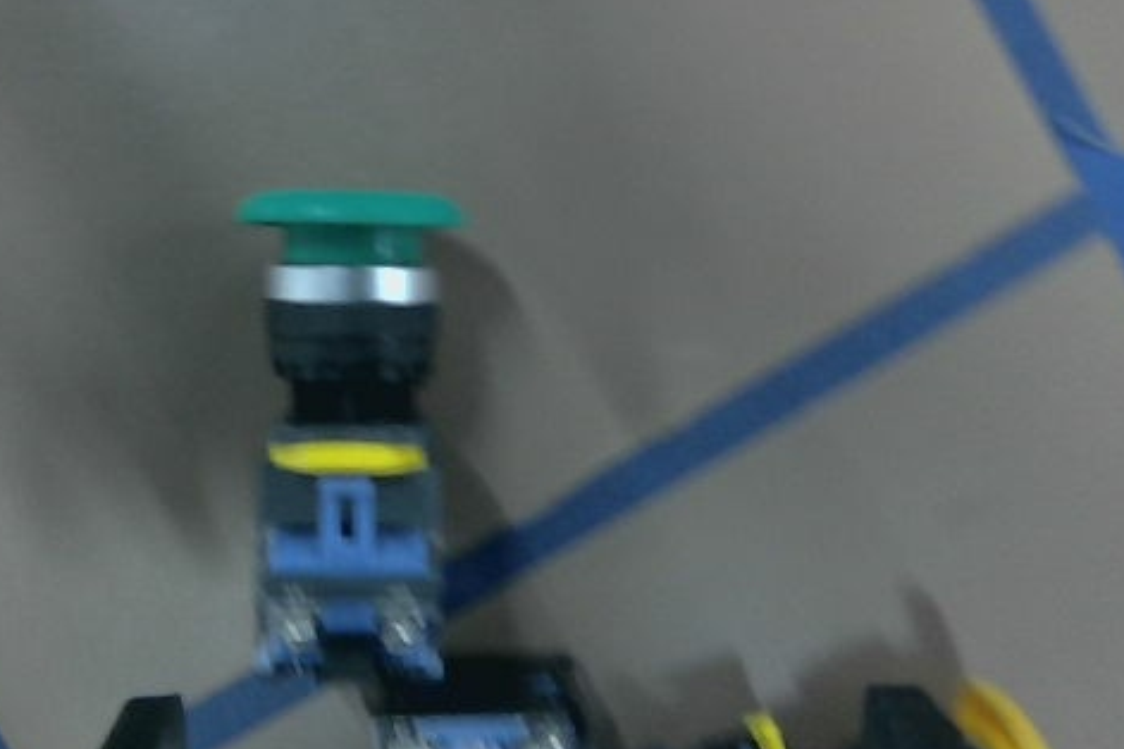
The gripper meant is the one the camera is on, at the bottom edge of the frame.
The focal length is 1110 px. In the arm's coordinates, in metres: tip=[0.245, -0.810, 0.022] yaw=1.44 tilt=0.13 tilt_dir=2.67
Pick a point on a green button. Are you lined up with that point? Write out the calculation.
Green button: at (351, 349)
Spot straight below the gripper: (485, 624)
Gap right in the image ~ -0.024 m
Gap up in the image ~ 0.053 m
Image right, in the arm's axes = (cos(yaw), sin(yaw)) = (cos(1.44), sin(1.44)) = (0.130, 0.991)
Image up, in the arm's axes = (-sin(yaw), cos(yaw)) = (-0.991, 0.130)
Move = gap right * image right + gap up * image up = -0.024 * (0.130, 0.991) + 0.053 * (-0.991, 0.130) = (-0.056, -0.017) m
Goal = tip + move = (0.245, -0.810) + (-0.056, -0.017) = (0.189, -0.827) m
Length of the move = sqrt((-0.056)**2 + (-0.017)**2) = 0.059 m
Lined up (within 0.02 m)? 0.059 >= 0.02, so no
